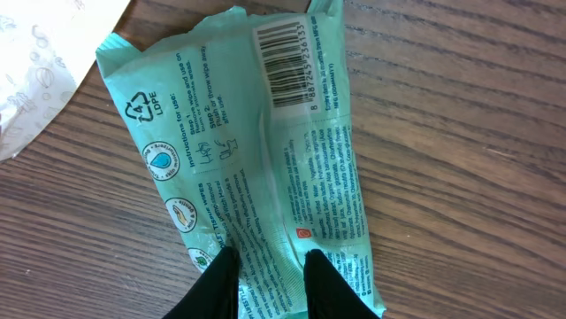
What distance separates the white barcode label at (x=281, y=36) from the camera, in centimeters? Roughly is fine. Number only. 8
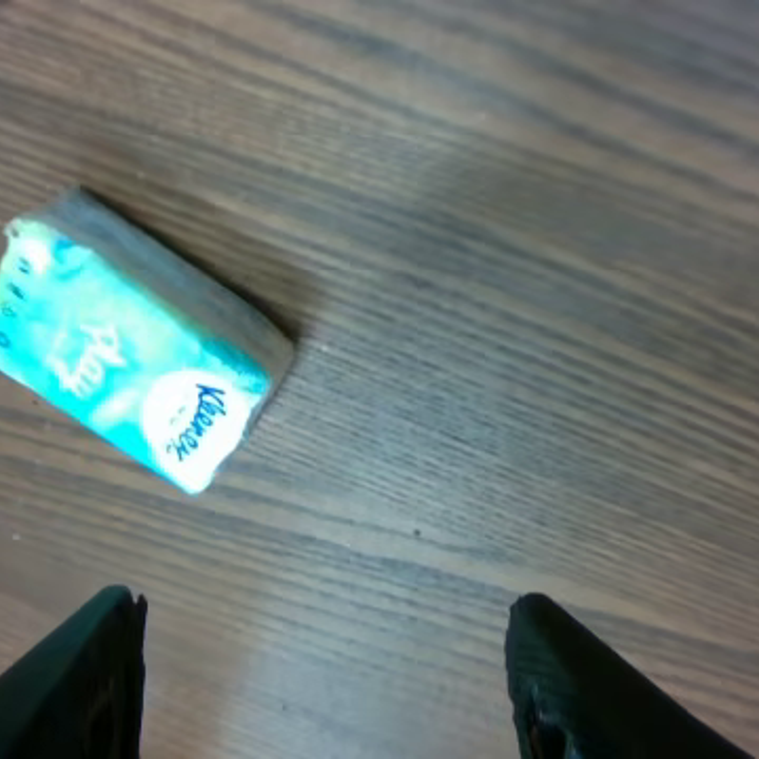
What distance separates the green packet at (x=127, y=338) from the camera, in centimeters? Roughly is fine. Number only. 17
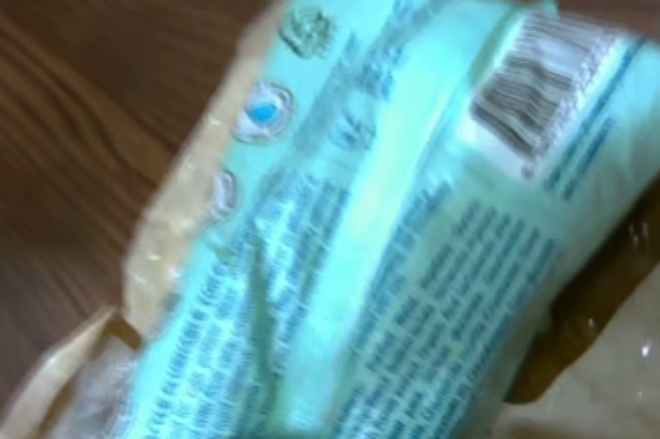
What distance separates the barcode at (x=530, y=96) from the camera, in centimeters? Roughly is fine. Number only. 10
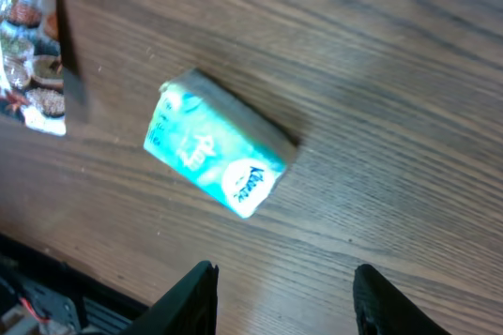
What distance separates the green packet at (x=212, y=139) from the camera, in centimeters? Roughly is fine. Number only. 15
